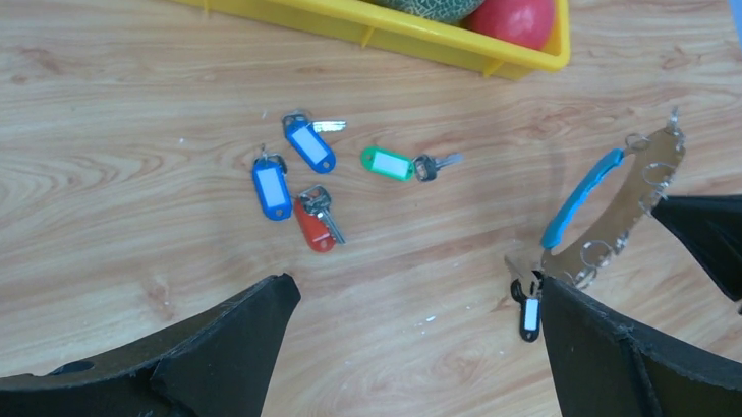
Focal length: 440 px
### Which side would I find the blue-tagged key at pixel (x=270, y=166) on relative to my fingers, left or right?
Left.

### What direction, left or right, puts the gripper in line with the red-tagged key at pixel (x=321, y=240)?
Left.

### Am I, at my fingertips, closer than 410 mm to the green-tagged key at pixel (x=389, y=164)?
Yep.

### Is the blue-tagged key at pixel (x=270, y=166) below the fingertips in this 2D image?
Nope.

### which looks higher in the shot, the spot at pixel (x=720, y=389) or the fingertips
The fingertips.

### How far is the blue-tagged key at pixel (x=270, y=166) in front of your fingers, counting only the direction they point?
~176 mm.

